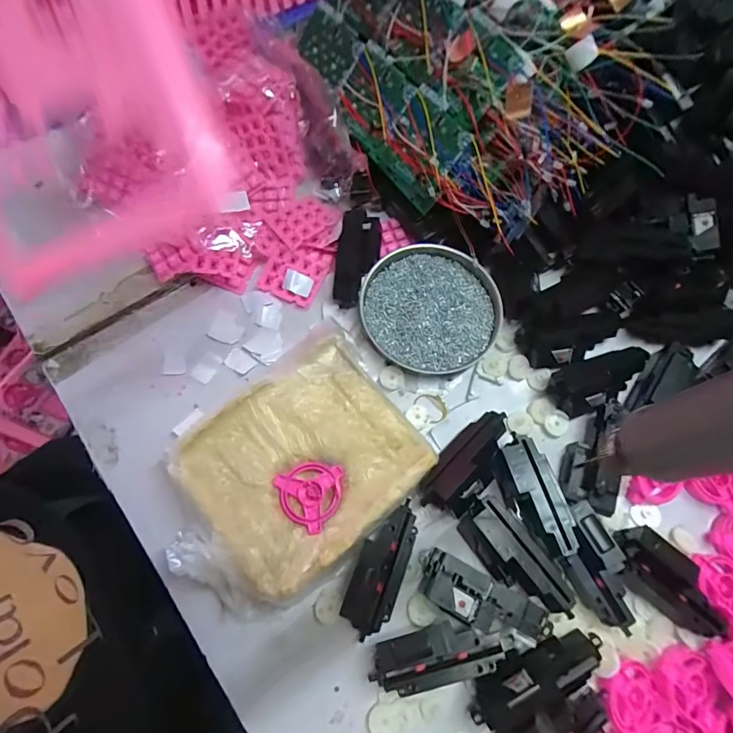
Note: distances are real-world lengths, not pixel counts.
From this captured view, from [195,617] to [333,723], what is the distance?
0.434 ft

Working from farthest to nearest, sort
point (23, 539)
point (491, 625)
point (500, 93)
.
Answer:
point (500, 93), point (491, 625), point (23, 539)

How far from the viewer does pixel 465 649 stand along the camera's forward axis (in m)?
0.31

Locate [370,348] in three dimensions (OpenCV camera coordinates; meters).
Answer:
(0.004, -0.018, 0.420)

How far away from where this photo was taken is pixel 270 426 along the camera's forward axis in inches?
14.37

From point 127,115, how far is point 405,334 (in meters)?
0.31

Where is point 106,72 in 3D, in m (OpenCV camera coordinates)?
(-0.176, -0.199, 0.288)

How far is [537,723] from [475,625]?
6.8 cm

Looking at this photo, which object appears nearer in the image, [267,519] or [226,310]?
[267,519]

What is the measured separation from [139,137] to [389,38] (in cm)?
25.2

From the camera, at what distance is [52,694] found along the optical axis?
20.9cm

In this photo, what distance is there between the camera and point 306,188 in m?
0.46

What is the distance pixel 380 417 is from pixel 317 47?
1.229 ft

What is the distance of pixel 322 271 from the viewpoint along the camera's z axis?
43.9 cm

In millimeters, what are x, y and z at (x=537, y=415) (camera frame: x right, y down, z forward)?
(163, 47, 404)

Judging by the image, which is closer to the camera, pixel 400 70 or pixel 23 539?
pixel 23 539

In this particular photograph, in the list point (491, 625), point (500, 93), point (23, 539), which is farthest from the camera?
point (500, 93)

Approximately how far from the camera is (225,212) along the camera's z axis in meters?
0.42

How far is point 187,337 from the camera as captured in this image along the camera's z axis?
41.9cm

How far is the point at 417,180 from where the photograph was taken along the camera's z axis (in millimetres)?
408

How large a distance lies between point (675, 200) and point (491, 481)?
1.068ft

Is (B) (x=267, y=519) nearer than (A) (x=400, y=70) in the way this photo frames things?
Yes

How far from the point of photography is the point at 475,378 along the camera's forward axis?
41.5cm
